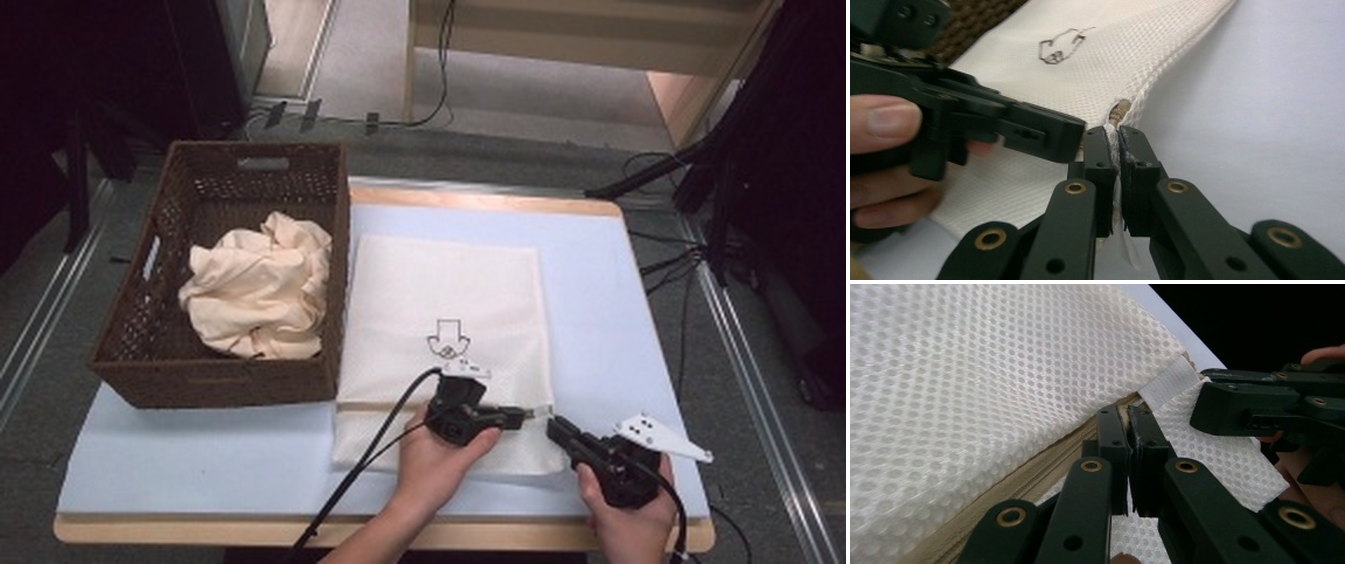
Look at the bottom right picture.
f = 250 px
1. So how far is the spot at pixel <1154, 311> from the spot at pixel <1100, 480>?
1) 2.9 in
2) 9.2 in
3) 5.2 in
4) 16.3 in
2) 9.2 in
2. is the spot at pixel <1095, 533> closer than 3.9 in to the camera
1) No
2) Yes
2) Yes
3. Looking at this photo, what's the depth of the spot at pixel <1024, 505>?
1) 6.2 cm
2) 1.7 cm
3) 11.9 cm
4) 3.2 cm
1) 6.2 cm
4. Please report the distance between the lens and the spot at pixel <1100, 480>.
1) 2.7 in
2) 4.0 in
1) 2.7 in
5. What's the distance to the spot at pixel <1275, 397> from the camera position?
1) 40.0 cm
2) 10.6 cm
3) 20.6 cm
2) 10.6 cm
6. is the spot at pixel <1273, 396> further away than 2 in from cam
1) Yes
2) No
1) Yes
